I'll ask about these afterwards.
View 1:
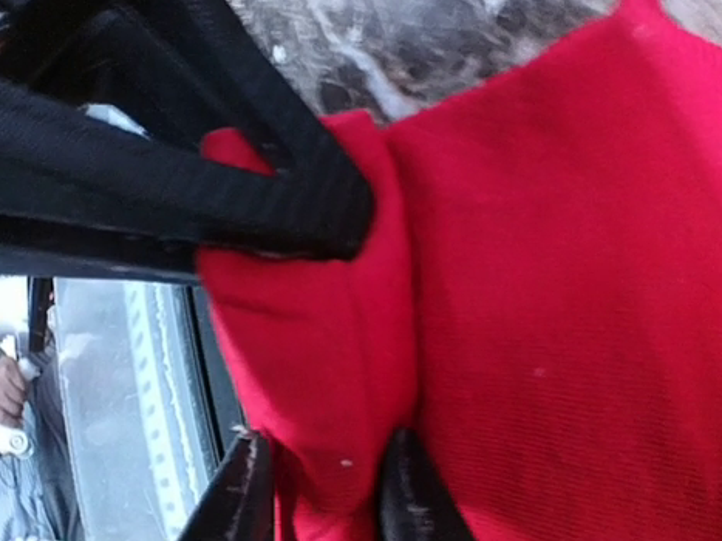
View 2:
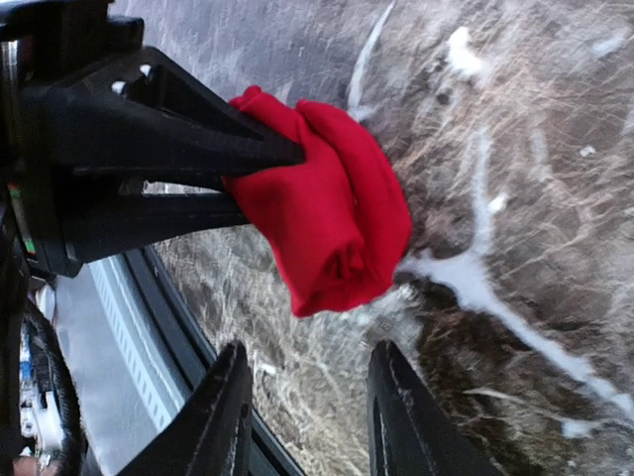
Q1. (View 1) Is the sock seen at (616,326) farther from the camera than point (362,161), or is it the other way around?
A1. Point (362,161)

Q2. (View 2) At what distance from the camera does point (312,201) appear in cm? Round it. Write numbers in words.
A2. Nine centimetres

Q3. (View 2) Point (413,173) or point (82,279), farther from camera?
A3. Point (82,279)

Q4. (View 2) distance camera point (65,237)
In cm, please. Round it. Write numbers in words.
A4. Nine centimetres

